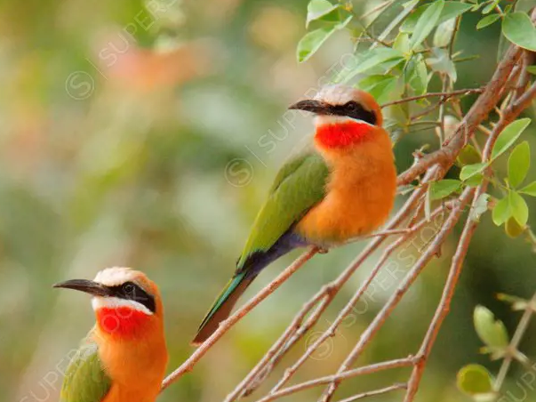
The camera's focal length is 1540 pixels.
Q1. The thin brown branch at [410, 392] is how far from the camera? Answer in millimetres. Leave out the unit.
A1. 998

Q2. How far from the camera would you say the perched bird at [318, 190] is? Answer in millimetres. Leave out the unit.
A2. 994

Q3. So how far away from us is pixel [337, 174] in this picture? Answer in millimetres. Leave out the unit.
A3. 982

Q4. How far away does pixel [300, 233] sit from the point where this was shot? Answer in millimetres. Leave out the unit.
A4. 1005

Q5. What is the distance between the camera and pixel [318, 237]? Answer in millimetres. Leave out the unit.
A5. 995

